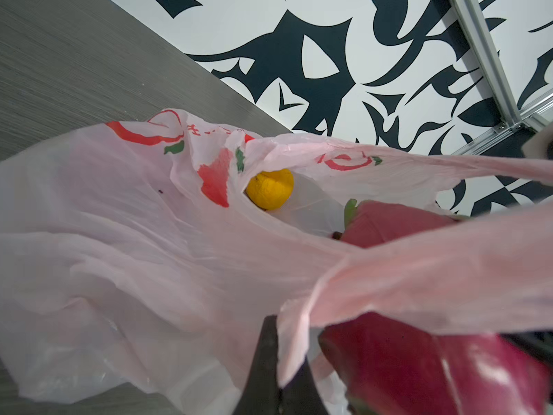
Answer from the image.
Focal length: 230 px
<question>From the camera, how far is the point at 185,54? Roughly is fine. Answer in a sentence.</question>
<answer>The point at 185,54 is at a depth of 0.44 meters.</answer>
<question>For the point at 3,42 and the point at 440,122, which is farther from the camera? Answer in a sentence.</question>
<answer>Ranking the point at 3,42 and the point at 440,122 by depth, the farther comes out as the point at 440,122.</answer>
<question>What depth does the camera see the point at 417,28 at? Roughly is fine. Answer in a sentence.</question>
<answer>The scene depth at the point at 417,28 is 0.50 meters.</answer>
